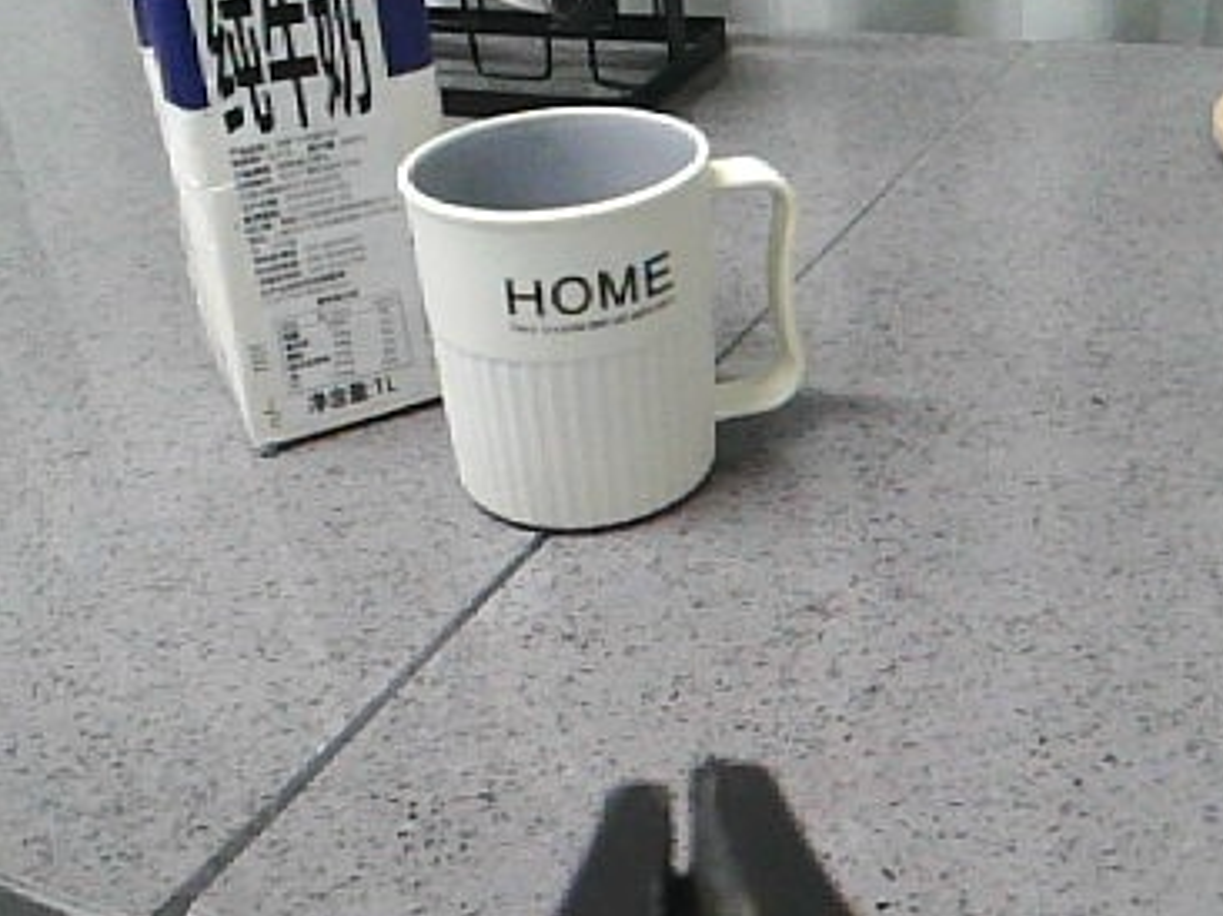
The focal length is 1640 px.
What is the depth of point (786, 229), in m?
0.470
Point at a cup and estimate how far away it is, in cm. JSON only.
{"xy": [583, 325], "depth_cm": 42.0}
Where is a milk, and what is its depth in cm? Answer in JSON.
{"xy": [272, 78], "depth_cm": 45.2}
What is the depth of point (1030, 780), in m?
0.357
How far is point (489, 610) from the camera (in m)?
0.428
